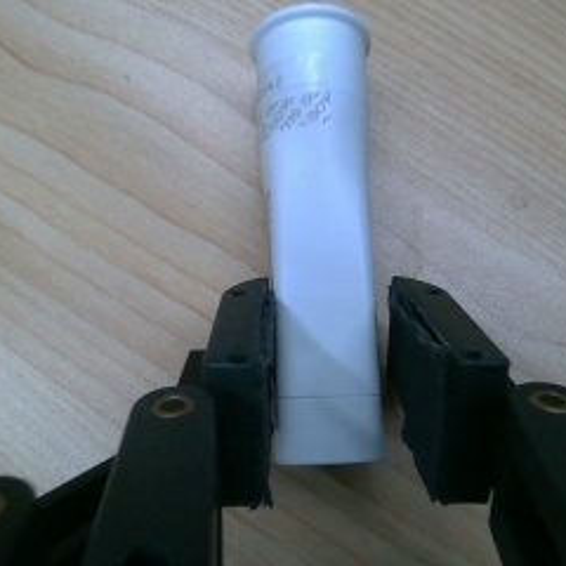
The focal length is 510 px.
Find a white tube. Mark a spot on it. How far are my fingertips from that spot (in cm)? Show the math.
Where the fingertips would meet: pixel (327, 312), depth: about 11.2 cm
White tube: pixel (310, 41), depth: about 10.1 cm
Ahead = object depth - fingertip depth = 10.1 - 11.2 = -1.1 cm
Right of the fingertips: about -0.4 cm
Down from the fingertips: about -5.4 cm
Distance = sqrt(ahead^2 + right^2 + down^2) = sqrt((-1.1)^2 + (-0.4)^2 + (-5.4)^2) = 5.5 cm
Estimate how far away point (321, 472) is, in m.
0.108
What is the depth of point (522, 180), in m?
0.124
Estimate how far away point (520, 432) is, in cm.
6.2
